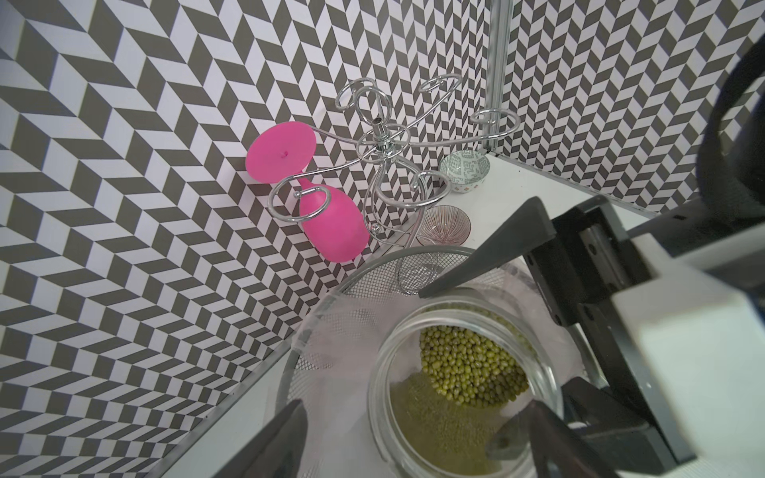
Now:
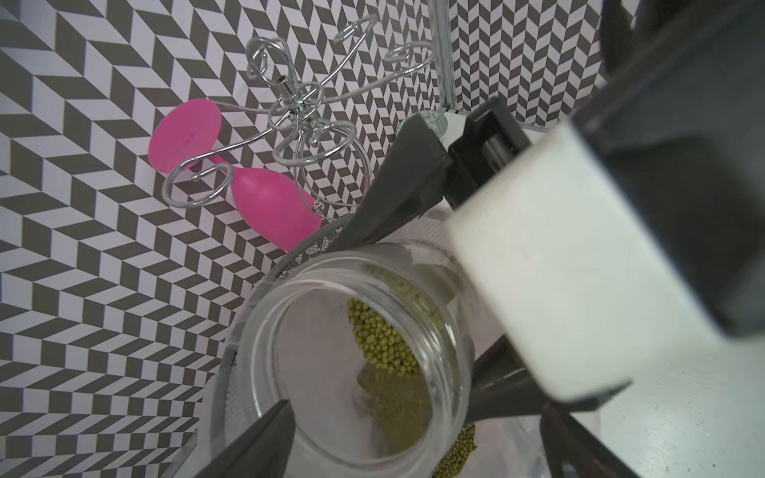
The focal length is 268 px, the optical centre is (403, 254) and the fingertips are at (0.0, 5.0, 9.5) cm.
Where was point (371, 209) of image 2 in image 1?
[481, 267]
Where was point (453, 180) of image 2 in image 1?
[542, 247]
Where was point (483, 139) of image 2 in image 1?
[585, 225]
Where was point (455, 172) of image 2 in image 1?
[548, 243]
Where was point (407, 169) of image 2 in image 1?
[521, 239]
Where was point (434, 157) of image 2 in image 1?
[547, 234]
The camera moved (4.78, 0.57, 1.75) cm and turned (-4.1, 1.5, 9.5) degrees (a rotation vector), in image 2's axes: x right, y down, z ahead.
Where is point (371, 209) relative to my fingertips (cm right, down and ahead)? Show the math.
In image 1: (481, 267)
Lens distortion: small
Corrected for the turn = (481, 267) rotated by (4.1, -1.5, -9.5) degrees = (473, 235)
Disparity in x = 473 - 371 = 102 px
Pixels from centre = 473 - 403 = 70 px
Depth = (focal length × move right - pixels from centre × move ahead) / disparity = (268 × 4.78 - 70 × 1.75) / 102 = (1281.04 - 122.5) / 102 = 1158.54 / 102 = 11.4 cm
Right of the camera = (x - centre x) × depth / focal length = (371 - 403) × 11.4 / 268 = -1.4 cm
Down from the camera = (y - centre y) × depth / focal length = (209 - 254) × 11.4 / 268 = -1.9 cm
From the fingertips = (right, down, depth) - fingertips = (-1.4, -1.9, 11.4) - (0.0, 5.0, 9.5) = (-1.4, -6.9, 1.9) cm
Between the fingers? no
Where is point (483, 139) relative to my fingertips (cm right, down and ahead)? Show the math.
In image 1: (585, 225)
Lens distortion: small
Corrected for the turn = (585, 225) rotated by (4.1, -1.5, -9.5) degrees = (569, 177)
Disparity in x = 569 - 483 = 86 px
Pixels from centre = 569 - 403 = 166 px
Depth = (focal length × move right - pixels from centre × move ahead) / disparity = (268 × 4.78 - 166 × 1.75) / 86 = (1281.04 - 290.5) / 86 = 990.54 / 86 = 11.5 cm
Right of the camera ≈ 3.4 cm
Down from the camera ≈ -4.7 cm
From the fingertips = (right, down, depth) - fingertips = (3.4, -4.7, 11.5) - (0.0, 5.0, 9.5) = (3.4, -9.7, 2.0) cm
Between the fingers? no
